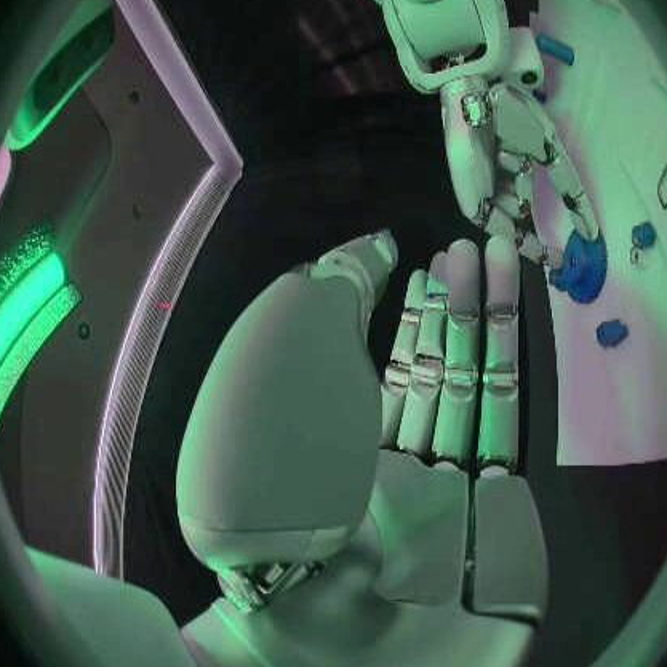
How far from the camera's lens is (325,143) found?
1.174 meters

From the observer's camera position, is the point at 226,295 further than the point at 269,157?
No

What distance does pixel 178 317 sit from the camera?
1.103 m

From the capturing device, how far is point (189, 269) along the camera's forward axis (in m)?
1.188

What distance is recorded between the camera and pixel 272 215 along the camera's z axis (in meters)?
1.094

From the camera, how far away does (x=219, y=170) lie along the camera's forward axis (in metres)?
1.307

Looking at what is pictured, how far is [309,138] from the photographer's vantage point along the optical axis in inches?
49.74

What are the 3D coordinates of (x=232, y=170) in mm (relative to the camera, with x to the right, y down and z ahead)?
(-778, -966, 1374)

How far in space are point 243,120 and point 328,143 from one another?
726 millimetres

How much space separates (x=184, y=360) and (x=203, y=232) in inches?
27.52

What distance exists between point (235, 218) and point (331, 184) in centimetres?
64.4

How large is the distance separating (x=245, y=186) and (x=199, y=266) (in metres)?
0.563

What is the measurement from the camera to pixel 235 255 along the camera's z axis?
108.7cm

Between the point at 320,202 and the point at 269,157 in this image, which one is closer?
the point at 320,202

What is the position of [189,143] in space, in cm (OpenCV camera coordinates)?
(-105.5, -105.6, 113.6)

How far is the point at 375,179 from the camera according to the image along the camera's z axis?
3.002 feet
